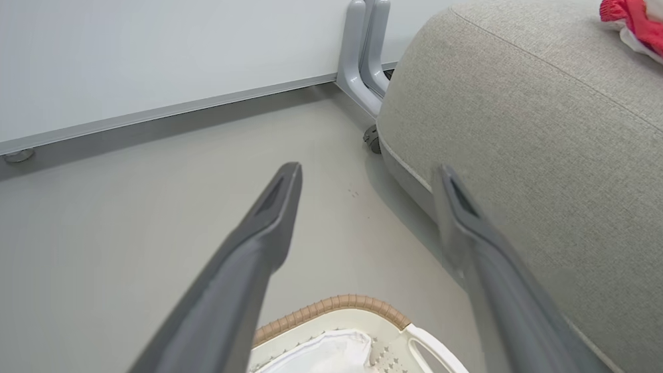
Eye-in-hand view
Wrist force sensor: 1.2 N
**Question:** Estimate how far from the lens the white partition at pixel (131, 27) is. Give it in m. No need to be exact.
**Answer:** Around 0.42 m

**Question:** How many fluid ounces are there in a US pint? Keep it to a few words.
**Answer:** 16 fluid ounces

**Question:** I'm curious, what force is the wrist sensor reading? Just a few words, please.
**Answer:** 1.2 N

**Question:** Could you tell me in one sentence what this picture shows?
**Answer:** Two grey gripper fingers reach over a plain grey floor, with a cream basket below them, a large grey upholstered piece with something red on it to the right, and a white panel behind.

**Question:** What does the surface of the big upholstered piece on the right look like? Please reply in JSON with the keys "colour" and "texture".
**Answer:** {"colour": "light grey", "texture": "woven, finely speckled fabric"}

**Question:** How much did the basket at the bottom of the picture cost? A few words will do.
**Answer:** Can't tell from the photo

